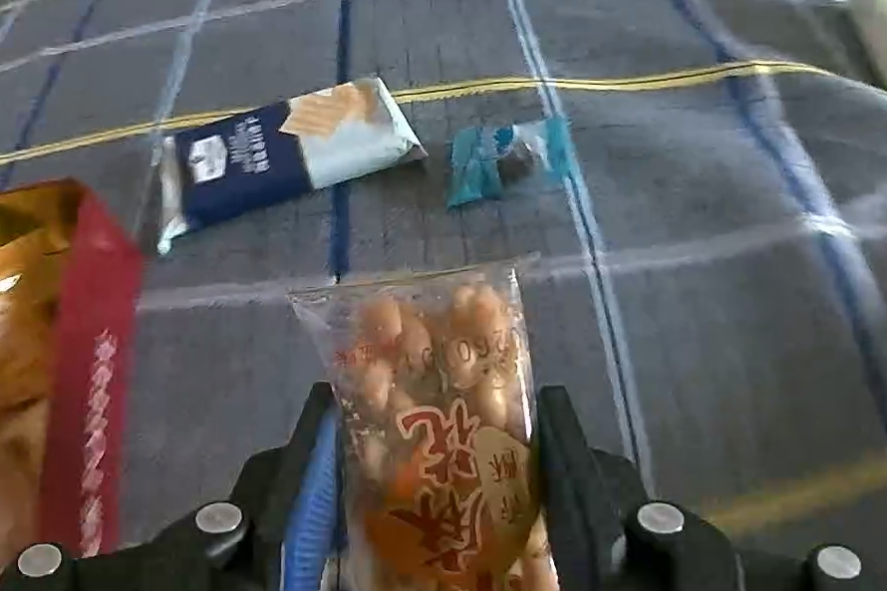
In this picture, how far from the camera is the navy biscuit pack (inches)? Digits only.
10.4
